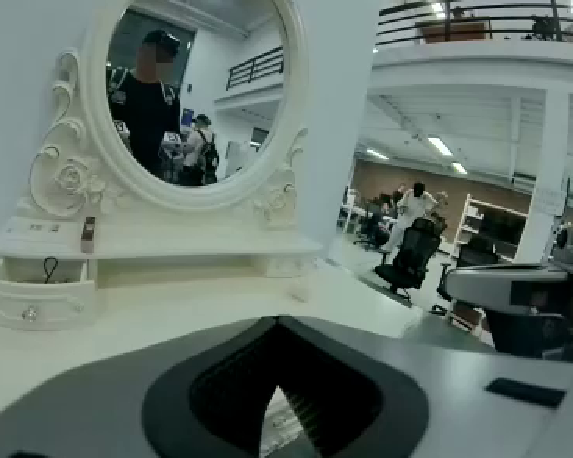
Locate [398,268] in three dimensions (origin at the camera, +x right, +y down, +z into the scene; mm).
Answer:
(1493, 533, 3009)

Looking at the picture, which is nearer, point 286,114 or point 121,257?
point 121,257

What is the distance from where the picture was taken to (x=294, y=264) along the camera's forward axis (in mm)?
634

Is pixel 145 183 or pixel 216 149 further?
pixel 216 149

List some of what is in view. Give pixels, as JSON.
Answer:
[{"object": "railed balcony", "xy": [548, 10]}]

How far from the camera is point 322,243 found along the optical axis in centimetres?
94.0

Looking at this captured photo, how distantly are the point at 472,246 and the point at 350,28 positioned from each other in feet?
10.08

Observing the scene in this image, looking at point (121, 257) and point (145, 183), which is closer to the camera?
point (121, 257)

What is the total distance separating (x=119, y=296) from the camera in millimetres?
366

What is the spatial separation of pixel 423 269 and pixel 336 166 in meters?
2.63

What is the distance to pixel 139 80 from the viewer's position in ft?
1.23

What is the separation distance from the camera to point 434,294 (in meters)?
3.33

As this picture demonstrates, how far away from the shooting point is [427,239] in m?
2.83

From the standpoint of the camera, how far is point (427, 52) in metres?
2.03

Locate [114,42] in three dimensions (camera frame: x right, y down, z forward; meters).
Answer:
(-0.328, -0.353, 0.304)

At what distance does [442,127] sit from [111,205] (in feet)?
16.29

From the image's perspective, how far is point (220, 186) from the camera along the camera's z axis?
0.57 m

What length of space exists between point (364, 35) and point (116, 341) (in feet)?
3.89
